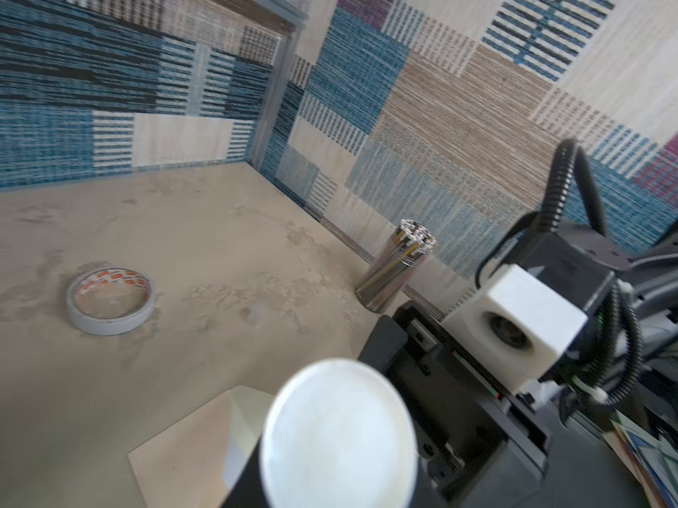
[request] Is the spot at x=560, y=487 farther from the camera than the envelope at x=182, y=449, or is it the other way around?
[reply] The spot at x=560, y=487
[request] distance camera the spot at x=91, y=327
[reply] Roughly 33.7 cm
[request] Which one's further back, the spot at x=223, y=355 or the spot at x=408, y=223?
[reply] The spot at x=408, y=223
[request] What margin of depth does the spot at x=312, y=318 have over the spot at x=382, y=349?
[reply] Roughly 36.1 cm
